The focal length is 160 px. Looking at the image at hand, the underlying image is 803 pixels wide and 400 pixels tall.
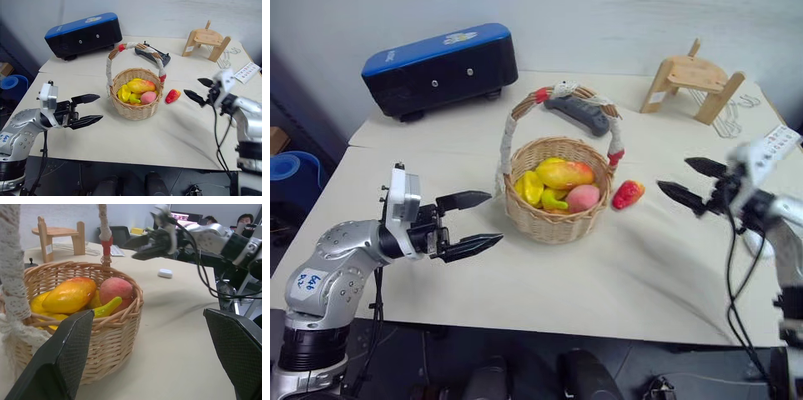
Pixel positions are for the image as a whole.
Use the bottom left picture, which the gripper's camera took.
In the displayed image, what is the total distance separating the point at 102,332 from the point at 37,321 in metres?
0.07

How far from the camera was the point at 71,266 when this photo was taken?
32.6cm

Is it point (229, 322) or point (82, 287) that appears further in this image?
point (82, 287)

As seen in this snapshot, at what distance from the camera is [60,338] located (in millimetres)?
65

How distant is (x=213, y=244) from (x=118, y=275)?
22.7 centimetres

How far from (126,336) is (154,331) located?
115 millimetres

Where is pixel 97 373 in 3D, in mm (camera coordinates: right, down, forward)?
(-45, 97, 220)

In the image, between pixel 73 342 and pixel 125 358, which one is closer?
pixel 73 342

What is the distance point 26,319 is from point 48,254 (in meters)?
0.52

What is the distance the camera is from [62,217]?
802mm

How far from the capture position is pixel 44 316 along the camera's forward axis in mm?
161

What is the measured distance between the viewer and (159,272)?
23.41 inches

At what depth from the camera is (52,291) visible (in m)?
0.26

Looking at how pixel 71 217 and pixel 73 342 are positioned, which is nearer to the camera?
pixel 73 342

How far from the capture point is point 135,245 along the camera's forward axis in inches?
14.87

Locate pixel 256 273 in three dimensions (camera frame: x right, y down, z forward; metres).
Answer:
(0.273, -0.064, 0.350)

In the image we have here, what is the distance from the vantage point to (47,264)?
0.30m
